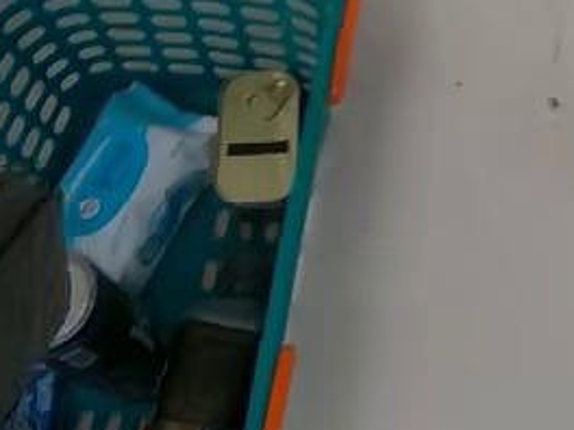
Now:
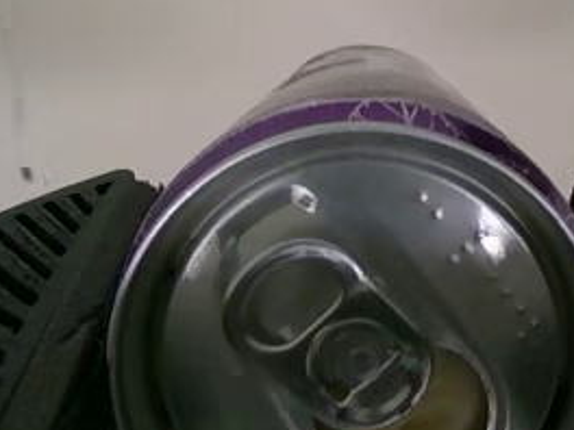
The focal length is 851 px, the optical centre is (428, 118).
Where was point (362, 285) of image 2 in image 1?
out of view
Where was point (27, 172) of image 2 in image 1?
[555, 100]
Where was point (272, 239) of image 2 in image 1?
out of view
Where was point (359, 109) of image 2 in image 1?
moved
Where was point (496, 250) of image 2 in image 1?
out of view
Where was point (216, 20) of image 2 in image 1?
out of view
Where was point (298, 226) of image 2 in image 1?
out of view
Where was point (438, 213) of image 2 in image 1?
out of view
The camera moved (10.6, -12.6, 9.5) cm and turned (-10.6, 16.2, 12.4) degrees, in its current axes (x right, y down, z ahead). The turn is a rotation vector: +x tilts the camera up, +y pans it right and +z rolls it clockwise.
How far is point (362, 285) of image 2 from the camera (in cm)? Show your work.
Match in image 1: out of view, so can't triangulate
Depth ~ 9.4 cm
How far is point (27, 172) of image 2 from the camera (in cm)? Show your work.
Match in image 1: (555, 100)
Lens distortion: small
With the camera's turn undone = (555, 100) rotated by (10.6, -16.2, -12.4) degrees = (290, -61)
Parallax in x = 290 - 27 = 263 px
Pixels from centre = 290 - 428 = -138 px
Depth = (focal length * move right - pixels from centre * move ahead) / parallax = (851 * 10.6 - (-138) * 9.5) / 263 = (9020.6 - (-1311)) / 263 = 10331.6 / 263 = 39.3 cm
